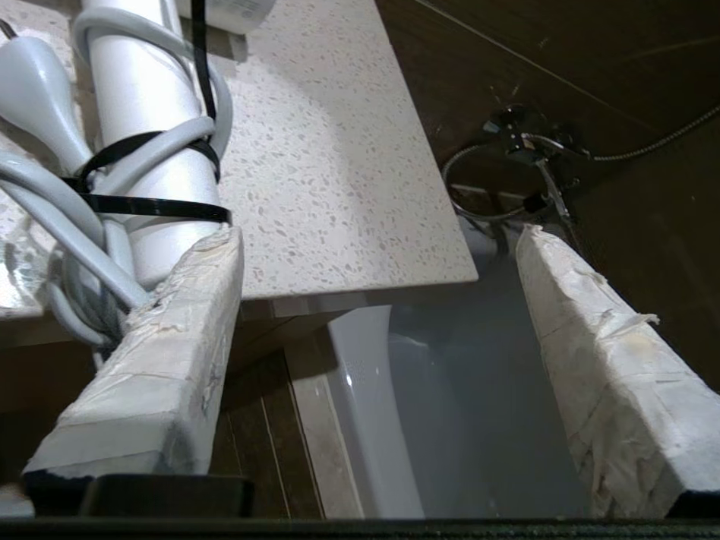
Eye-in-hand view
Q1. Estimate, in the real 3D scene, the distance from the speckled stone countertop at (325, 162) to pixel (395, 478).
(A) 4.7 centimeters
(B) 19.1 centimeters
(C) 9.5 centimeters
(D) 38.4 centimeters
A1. (D) 38.4 centimeters

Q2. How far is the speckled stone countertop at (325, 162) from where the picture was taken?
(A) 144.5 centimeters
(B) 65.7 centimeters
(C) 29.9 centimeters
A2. (C) 29.9 centimeters

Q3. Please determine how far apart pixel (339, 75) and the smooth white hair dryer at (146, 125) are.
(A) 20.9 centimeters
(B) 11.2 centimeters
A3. (A) 20.9 centimeters

